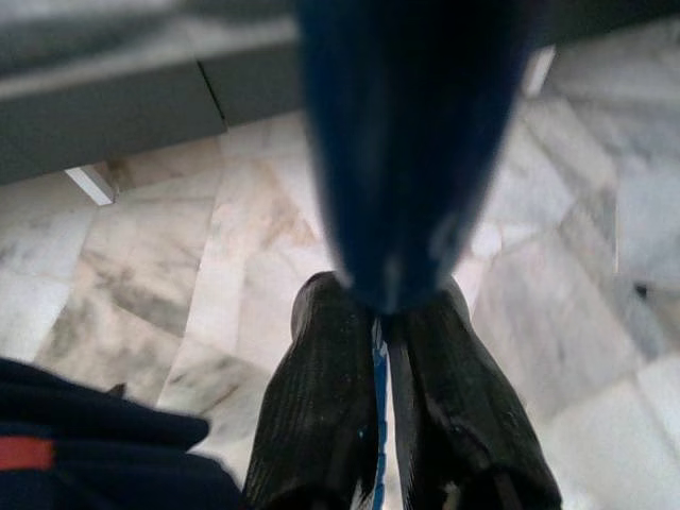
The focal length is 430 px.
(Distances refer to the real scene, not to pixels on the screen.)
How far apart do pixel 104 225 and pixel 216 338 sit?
0.43m

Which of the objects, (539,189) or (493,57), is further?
(539,189)

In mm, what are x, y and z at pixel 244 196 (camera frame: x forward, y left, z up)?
(1041, 238, 141)

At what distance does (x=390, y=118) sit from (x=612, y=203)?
40.97 inches

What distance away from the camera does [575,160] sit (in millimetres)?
998

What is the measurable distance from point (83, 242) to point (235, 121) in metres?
0.50

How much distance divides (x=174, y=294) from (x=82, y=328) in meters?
0.21

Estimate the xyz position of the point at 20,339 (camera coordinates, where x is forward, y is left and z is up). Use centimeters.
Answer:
(92.7, 69.4, -18.2)

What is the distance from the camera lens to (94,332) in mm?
917

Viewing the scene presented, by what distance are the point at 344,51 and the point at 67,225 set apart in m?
1.19

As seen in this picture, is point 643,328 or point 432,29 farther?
point 643,328

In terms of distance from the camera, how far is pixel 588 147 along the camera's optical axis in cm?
101.2

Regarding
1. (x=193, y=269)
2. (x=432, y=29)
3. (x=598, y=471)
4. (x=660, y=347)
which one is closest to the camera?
(x=432, y=29)

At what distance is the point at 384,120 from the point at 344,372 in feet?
0.15

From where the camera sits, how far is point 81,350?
0.90 metres

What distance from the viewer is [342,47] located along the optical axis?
0.07 meters

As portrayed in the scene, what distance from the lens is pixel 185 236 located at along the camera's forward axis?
1.00m

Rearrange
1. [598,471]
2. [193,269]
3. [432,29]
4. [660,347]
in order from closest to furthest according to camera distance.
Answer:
[432,29], [598,471], [660,347], [193,269]

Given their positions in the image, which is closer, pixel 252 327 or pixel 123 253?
pixel 252 327

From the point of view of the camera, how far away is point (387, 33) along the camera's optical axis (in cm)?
6.8

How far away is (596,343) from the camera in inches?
31.97

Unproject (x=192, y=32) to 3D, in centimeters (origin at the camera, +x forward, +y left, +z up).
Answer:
(68.1, 23.9, 35.1)

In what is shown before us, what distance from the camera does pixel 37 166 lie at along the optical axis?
835 millimetres
